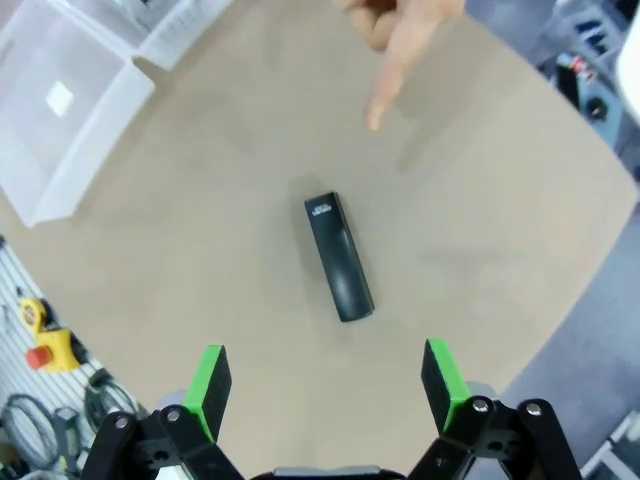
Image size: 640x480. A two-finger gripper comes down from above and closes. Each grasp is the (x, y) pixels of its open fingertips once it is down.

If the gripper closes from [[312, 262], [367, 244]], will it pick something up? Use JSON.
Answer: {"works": true}

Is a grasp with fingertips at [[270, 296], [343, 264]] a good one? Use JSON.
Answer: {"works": false, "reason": "finger_hits_object"}

